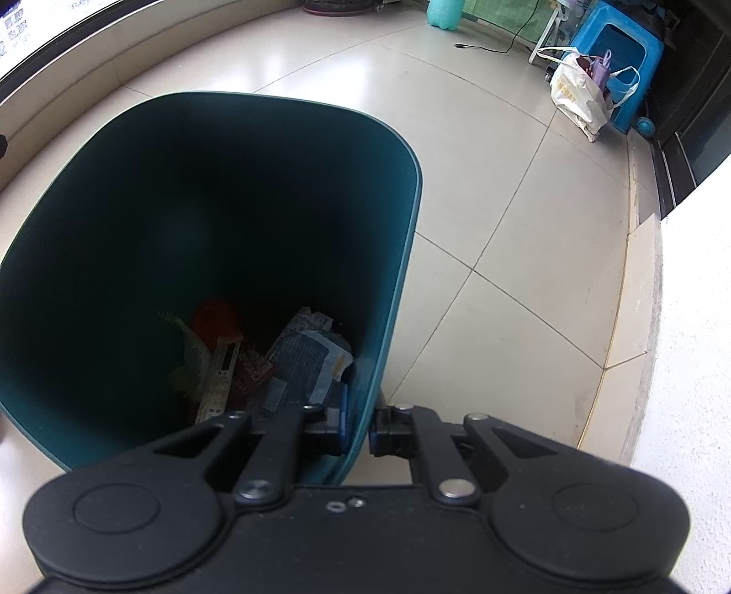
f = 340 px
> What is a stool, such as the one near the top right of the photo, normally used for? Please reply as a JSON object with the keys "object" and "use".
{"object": "stool", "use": "sitting on"}
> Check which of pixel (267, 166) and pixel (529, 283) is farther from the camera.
pixel (529, 283)
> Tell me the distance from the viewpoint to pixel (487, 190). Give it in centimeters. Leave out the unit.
57.5
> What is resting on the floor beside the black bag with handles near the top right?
The bag with handles near the top right is white rather than black, and a blue stool stands beside it.
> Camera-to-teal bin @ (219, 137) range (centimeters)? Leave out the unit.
20.5
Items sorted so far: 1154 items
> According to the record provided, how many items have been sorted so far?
The record states that 1154 items have been sorted so far.
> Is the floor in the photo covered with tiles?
Yes, the floor is covered with tiles.
